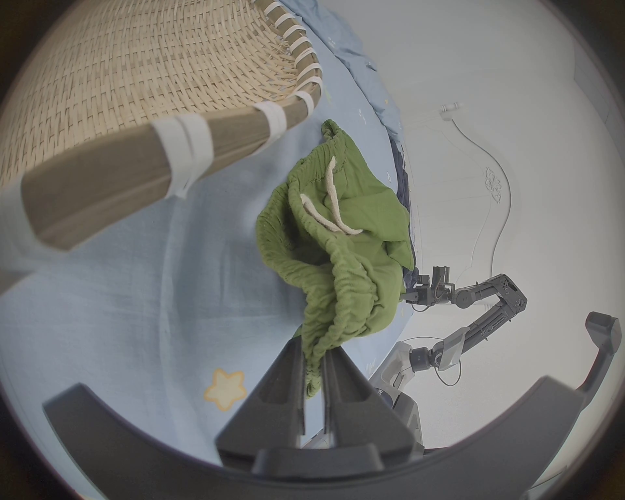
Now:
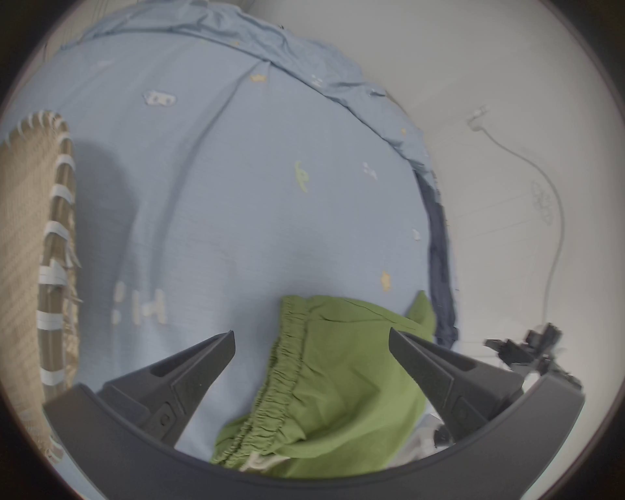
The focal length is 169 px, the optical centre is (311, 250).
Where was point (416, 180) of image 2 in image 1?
[390, 143]
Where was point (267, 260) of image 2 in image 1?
[316, 126]
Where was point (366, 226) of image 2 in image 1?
[361, 147]
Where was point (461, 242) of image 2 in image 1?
[419, 206]
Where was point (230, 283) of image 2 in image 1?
[299, 124]
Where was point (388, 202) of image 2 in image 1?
[372, 143]
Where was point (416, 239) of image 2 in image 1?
[389, 180]
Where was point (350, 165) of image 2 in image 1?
[351, 106]
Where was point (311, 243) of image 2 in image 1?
hidden
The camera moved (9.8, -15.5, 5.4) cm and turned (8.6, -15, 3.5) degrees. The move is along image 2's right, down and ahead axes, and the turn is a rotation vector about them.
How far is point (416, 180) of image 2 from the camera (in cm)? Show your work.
Same point in image 1: (390, 143)
Lens distortion: too large to triangulate
Depth: about 56.9 cm
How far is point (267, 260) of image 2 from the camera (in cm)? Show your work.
Same point in image 1: (316, 126)
Lens distortion: too large to triangulate
Depth: about 16.9 cm
